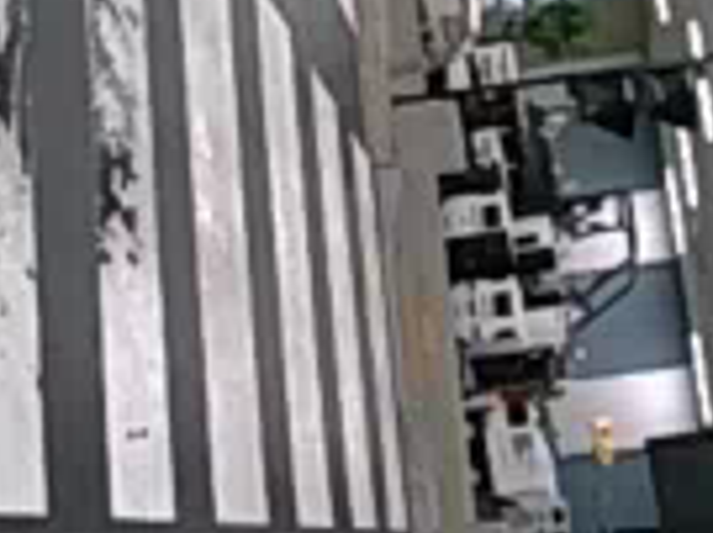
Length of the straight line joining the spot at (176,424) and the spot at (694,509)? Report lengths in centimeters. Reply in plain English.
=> The actual distance between the spot at (176,424) and the spot at (694,509) is close to 182.1 cm.
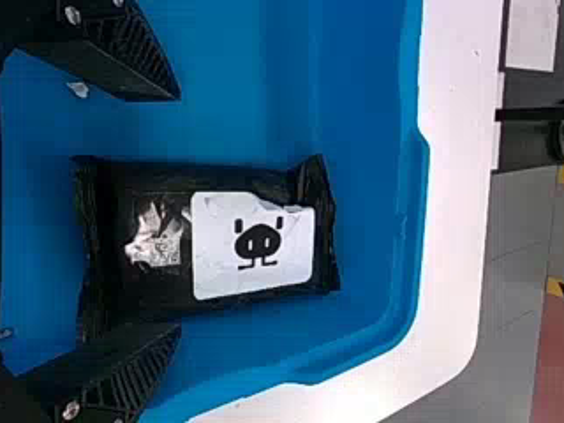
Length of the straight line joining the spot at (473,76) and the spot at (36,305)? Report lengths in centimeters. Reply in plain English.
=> The actual distance between the spot at (473,76) and the spot at (36,305) is close to 34.5 cm.
